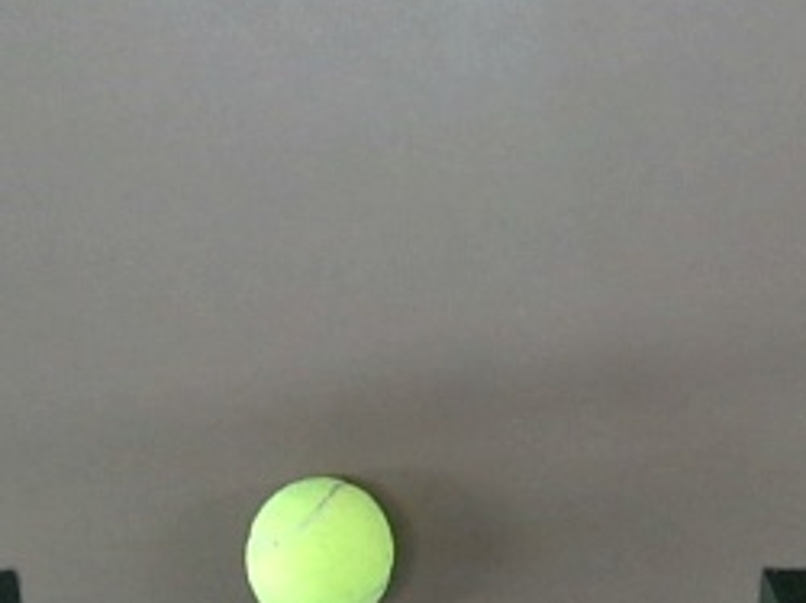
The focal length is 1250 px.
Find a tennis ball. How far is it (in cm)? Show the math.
Location: (317, 536)
Endpoints: (246, 554), (391, 554)
Size in pixels = 391 − 246 = 145 px
Real size ≈ 6.5 cm
Depth = focal length × real size / size in pixels = 1250 × 6.5 / 145 = 56.0 cm
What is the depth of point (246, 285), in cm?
58.5
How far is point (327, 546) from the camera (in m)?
0.552
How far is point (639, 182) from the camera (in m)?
0.583
